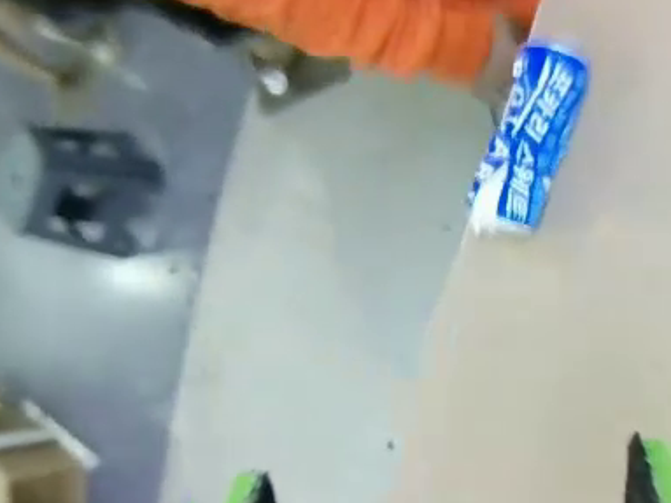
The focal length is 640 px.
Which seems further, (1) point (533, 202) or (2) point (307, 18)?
(2) point (307, 18)

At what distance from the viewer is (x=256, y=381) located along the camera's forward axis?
5.442ft

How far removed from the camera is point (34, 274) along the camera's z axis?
7.562 feet

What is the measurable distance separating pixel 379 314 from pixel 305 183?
0.399 meters

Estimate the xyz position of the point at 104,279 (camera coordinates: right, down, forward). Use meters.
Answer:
(-0.782, 0.083, 2.049)

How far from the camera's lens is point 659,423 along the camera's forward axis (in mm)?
380

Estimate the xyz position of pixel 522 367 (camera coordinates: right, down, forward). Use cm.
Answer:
(13.4, 8.2, 43.6)

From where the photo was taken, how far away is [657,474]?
112 mm

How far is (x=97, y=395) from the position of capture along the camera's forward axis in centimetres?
203.9

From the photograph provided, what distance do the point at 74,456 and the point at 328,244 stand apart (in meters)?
1.288

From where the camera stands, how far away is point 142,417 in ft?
6.243

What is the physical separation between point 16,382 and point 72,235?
914 millimetres

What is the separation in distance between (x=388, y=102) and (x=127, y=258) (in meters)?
1.002

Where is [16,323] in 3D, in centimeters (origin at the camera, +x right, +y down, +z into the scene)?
(-130.4, 26.3, 235.4)

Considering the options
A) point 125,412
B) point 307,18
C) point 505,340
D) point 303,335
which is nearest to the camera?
point 505,340

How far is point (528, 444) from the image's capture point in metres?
0.428

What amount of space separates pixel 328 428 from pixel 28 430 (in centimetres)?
126.0

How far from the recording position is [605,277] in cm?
41.0

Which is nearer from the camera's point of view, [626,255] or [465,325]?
[626,255]

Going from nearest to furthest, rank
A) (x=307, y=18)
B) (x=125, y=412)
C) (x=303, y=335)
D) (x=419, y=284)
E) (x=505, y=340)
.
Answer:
(x=505, y=340) < (x=307, y=18) < (x=419, y=284) < (x=303, y=335) < (x=125, y=412)

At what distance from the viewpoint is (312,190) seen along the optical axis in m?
1.613

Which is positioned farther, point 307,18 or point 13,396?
point 13,396

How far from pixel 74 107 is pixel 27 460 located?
127.8cm
